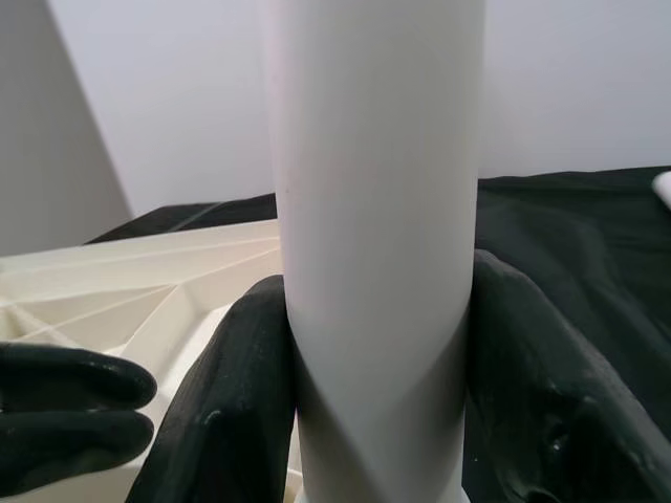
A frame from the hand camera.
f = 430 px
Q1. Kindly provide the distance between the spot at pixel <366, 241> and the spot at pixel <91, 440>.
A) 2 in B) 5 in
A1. B)

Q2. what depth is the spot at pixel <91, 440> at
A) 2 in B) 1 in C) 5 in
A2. C)

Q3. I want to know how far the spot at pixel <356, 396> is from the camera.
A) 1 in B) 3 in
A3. B)

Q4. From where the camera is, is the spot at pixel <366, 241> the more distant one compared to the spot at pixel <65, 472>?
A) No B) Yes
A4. A)

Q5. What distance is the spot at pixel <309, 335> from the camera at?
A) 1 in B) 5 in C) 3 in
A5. C)

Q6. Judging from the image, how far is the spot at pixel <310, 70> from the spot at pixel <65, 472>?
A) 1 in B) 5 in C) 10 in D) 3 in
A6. B)

